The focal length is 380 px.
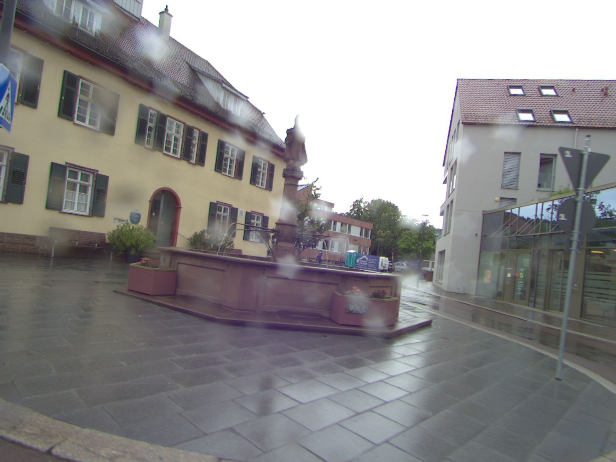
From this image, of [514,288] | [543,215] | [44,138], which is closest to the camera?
[44,138]

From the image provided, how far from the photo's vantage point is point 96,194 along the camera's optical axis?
559 inches

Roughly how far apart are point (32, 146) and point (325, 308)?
37.3 feet

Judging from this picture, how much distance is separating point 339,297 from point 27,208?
11260mm

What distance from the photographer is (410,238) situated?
2410 inches

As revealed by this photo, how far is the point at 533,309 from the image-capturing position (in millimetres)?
18025

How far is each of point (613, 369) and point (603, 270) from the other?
14.5 m

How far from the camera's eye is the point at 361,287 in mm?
7469

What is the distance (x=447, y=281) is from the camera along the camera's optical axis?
25.4 meters

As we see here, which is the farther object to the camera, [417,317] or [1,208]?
[1,208]

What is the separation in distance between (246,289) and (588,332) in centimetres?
1227

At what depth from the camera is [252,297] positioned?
700 centimetres

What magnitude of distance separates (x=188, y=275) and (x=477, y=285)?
70.3 ft

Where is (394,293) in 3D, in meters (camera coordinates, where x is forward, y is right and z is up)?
(9.21, 2.11, -1.47)

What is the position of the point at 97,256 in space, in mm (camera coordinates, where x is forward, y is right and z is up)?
(14277, -7915, -936)

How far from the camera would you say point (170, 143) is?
19.4 meters

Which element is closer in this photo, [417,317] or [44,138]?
[417,317]

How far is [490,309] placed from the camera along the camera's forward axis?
16794mm

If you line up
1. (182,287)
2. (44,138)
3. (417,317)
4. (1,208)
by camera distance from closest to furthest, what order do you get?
(182,287) → (417,317) → (1,208) → (44,138)

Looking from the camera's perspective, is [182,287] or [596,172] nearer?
[596,172]

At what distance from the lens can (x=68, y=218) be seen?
528 inches

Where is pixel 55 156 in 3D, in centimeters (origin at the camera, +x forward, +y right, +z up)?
(1301, -862, 242)

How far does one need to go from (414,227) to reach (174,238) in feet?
165
